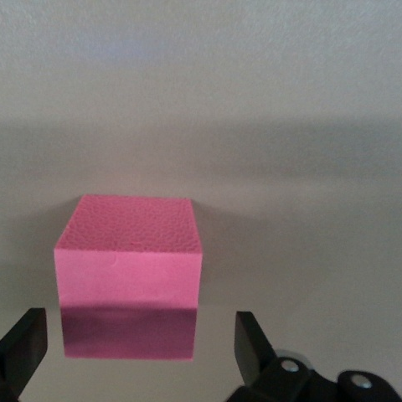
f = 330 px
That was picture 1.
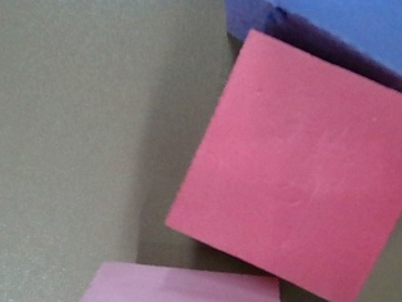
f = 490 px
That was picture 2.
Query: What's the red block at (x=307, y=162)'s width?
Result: Approximately 59 mm.
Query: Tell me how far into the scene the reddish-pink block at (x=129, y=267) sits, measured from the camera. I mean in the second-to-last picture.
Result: Approximately 126 mm.
